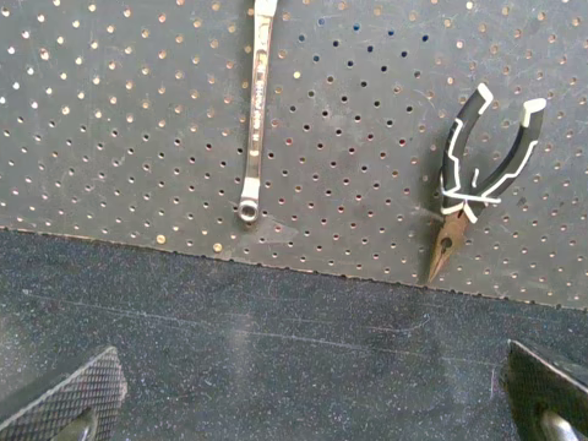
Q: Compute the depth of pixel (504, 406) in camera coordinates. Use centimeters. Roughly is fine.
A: I'd say 27 centimeters.
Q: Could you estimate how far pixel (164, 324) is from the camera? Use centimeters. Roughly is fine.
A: Roughly 30 centimeters from the viewpoint.
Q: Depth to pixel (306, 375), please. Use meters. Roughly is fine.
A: About 0.27 meters.
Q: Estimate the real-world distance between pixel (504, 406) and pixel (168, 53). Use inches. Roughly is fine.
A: Around 14 inches, point to point.
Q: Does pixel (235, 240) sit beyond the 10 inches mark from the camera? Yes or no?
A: Yes.
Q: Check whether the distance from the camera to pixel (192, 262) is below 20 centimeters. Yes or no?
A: No.
